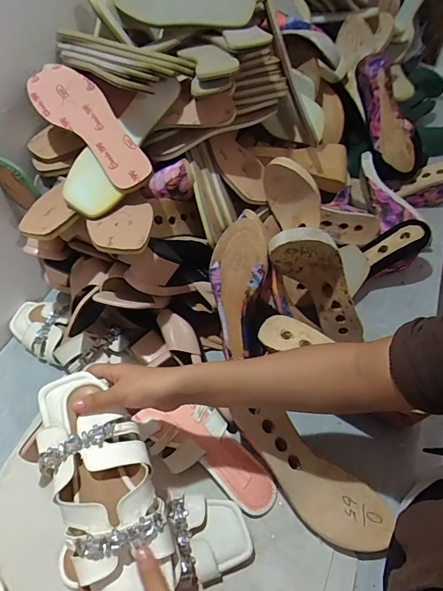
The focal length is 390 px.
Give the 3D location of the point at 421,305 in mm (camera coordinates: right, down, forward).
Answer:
(345, 18, 675)

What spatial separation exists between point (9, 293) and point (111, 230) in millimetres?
292

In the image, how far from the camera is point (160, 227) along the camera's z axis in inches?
23.63

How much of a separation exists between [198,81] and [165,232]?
0.214 metres

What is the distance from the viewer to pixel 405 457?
20.89 inches

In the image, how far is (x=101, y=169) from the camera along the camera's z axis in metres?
0.531

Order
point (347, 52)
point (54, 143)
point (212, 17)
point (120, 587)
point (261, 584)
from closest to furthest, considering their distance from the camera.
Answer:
point (120, 587), point (261, 584), point (54, 143), point (212, 17), point (347, 52)

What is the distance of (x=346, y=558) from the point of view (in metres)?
0.470

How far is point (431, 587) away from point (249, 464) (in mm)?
272

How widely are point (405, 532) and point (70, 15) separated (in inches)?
32.56

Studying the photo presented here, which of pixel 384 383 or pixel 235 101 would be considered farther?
pixel 235 101

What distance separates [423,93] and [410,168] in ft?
1.007

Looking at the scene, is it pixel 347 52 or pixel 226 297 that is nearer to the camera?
pixel 226 297

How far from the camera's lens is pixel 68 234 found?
0.569 m

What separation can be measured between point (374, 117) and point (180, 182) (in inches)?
16.37

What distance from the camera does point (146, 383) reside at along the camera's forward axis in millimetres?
424

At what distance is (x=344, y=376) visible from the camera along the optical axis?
39.9 cm

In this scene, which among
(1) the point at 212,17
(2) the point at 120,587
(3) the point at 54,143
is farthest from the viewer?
(1) the point at 212,17

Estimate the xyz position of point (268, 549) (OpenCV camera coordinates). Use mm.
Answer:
(58, 314, 484)

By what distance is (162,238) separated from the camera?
59.9cm

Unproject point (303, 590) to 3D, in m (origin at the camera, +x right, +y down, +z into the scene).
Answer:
(0.096, 0.347, 0.459)

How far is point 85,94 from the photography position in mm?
554
